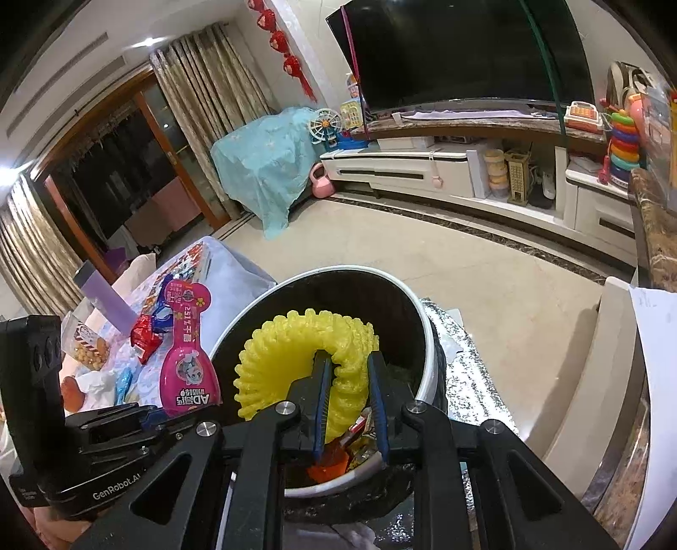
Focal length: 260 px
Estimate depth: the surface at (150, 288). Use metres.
around 0.563 metres

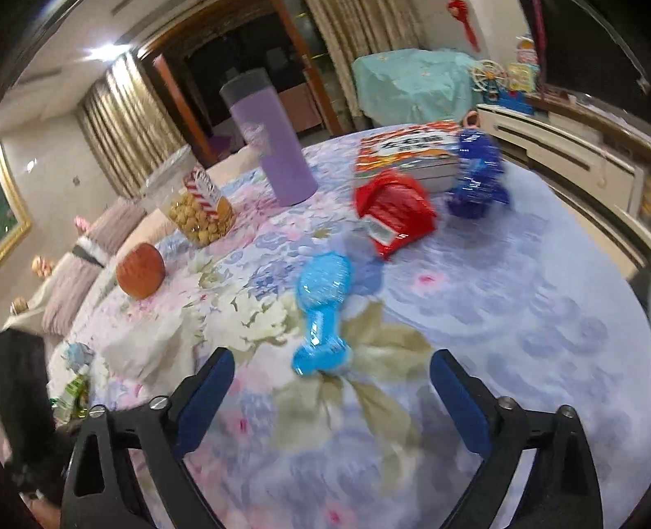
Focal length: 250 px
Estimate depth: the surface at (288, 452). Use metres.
around 0.109 metres

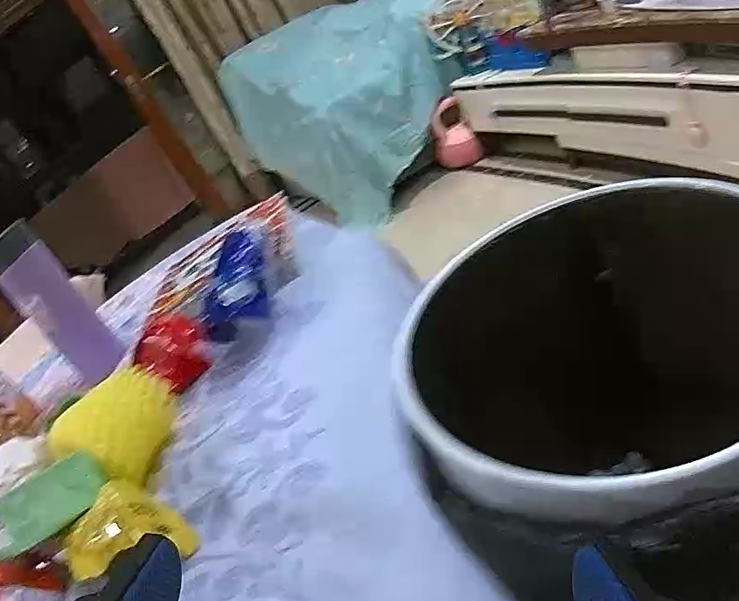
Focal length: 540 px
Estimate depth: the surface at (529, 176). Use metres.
around 1.636 metres

